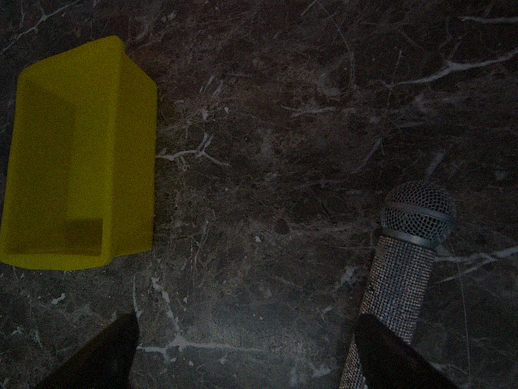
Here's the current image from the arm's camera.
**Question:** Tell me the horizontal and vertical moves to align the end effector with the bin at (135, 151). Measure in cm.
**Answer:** Just 12.4 centimetres to the left and 1.9 centimetres up.

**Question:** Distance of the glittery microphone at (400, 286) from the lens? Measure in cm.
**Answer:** Roughly 16.6 centimetres.

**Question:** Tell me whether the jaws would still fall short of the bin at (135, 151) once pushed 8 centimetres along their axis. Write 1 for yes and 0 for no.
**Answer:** 1

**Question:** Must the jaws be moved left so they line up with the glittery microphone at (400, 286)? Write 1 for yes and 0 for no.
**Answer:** 0

